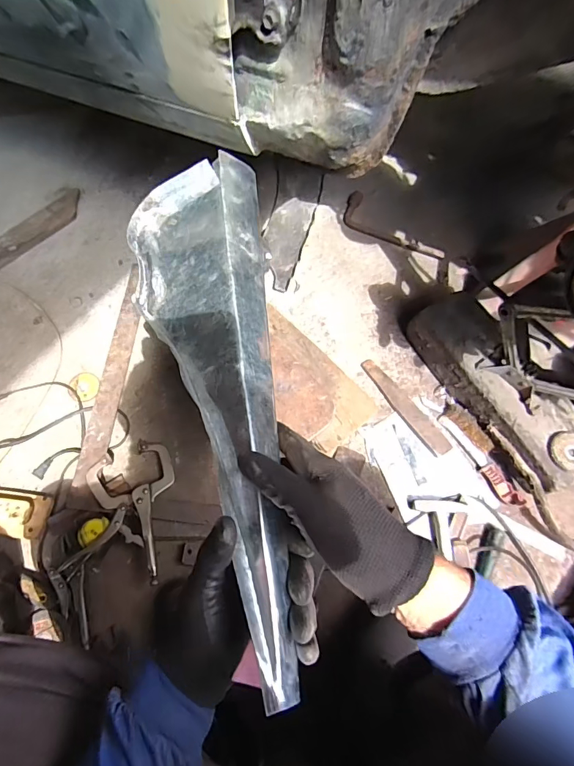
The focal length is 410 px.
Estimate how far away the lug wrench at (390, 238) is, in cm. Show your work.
Opposite edges: (350, 194), (442, 260)
Actual size across the line of sight ≈ 28.6 cm
Apparent size = √((442 - 350)² + (260 - 194)²) = 113 px
Distance from the camera = focal length × actual size / apparent size = 410 × 28.6 / 113 = 103.8 cm
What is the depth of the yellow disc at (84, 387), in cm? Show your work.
Opposite edges: (77, 375), (94, 398)
Actual size across the line of sight ≈ 6.3 cm
Apparent size = √((94 - 77)² + (398 - 375)²) = 29 px
Distance from the camera = focal length × actual size / apparent size = 410 × 6.3 / 29 = 89.1 cm
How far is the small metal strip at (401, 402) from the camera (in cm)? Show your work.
Opposite edges: (365, 361), (447, 453)
Actual size across the line of sight ≈ 26.2 cm
Apparent size = √((447 - 365)² + (453 - 361)²) = 123 px
Distance from the camera = focal length × actual size / apparent size = 410 × 26.2 / 123 = 87.3 cm
